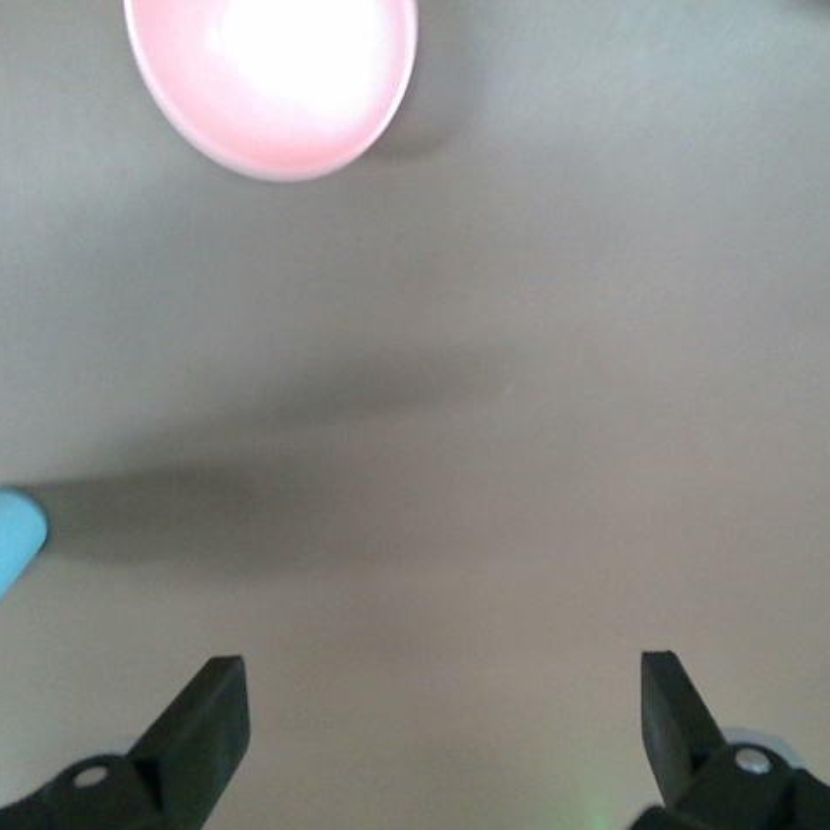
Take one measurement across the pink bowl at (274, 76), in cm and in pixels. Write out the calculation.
Actual span ≈ 12.7 cm
Edges: (149, 90), (405, 90)
Span in pixels = 405 − 149 = 256 px
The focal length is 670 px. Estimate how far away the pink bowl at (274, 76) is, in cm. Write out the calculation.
Depth = focal length × actual span ÷ span in pixels = 670 × 12.7 ÷ 256 = 33.2 cm
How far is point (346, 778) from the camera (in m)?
0.616
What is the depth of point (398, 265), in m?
0.411
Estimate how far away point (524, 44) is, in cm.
35.7
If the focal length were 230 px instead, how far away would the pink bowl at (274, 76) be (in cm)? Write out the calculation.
Depth = focal length × actual span ÷ span in pixels = 230 × 12.7 ÷ 256 = 11.4 cm
